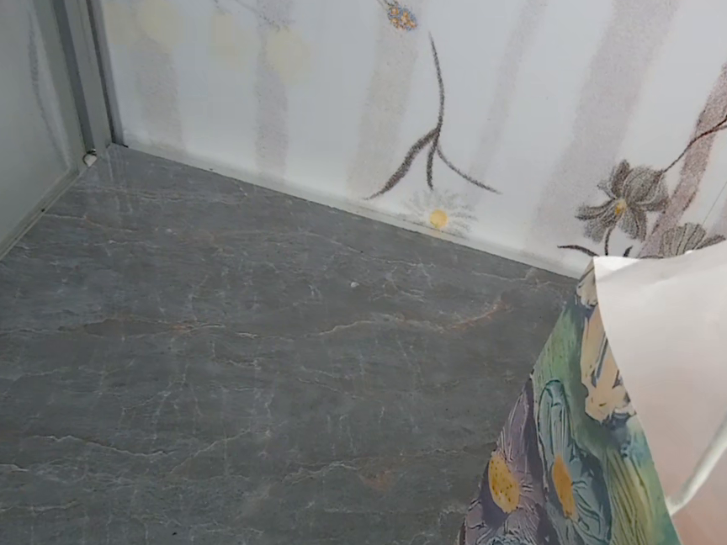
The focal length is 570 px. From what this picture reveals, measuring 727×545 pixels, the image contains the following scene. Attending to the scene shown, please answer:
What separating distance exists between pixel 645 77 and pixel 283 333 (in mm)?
386

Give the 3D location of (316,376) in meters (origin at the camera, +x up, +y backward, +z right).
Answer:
(-0.075, -0.456, -0.031)

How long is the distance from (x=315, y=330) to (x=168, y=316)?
101 millimetres

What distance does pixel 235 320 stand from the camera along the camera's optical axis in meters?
0.485

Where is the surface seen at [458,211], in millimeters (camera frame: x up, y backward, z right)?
(62, -623, 105)

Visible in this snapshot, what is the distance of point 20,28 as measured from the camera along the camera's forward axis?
55.1cm

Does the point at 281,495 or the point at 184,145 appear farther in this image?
the point at 184,145

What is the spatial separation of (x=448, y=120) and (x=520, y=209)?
0.373 feet

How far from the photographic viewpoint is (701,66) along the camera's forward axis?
48.2 centimetres

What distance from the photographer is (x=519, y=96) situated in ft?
1.774

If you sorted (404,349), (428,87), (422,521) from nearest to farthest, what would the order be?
(422,521), (404,349), (428,87)

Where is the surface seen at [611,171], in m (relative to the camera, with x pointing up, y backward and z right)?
(0.103, -0.559, 0.255)

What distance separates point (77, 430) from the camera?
409 mm

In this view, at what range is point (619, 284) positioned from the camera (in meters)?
0.160

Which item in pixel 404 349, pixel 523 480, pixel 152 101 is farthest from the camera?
pixel 152 101

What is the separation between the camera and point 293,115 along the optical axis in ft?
1.987

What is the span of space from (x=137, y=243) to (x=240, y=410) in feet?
0.561

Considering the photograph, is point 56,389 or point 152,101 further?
point 152,101

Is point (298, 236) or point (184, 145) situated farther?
point (184, 145)

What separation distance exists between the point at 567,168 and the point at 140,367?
0.408 meters

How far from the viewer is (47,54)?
0.576m

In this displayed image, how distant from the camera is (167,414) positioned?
42.2 centimetres

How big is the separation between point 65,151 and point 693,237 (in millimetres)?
615
